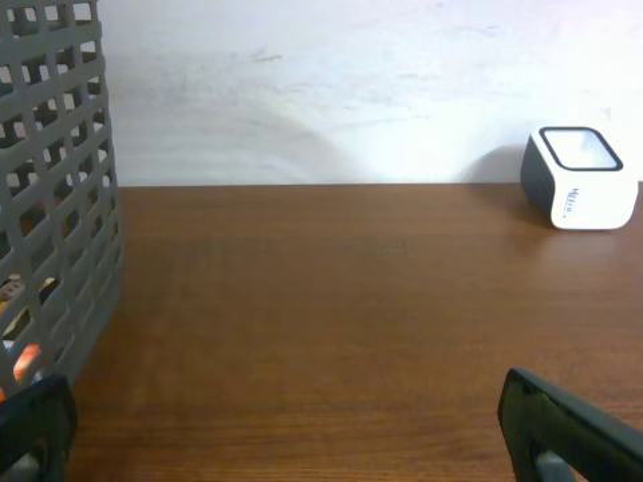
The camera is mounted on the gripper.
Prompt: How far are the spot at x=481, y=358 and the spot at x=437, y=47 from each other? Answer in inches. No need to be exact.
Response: about 15 in

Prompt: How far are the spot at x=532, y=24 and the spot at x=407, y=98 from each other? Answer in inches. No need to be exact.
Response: about 6 in

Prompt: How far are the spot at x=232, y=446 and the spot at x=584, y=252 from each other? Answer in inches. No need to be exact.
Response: about 16 in

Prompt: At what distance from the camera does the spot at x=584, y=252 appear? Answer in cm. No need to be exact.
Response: about 48 cm

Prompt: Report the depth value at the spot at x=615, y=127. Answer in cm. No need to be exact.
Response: about 61 cm

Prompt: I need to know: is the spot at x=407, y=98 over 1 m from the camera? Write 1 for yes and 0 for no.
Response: 0

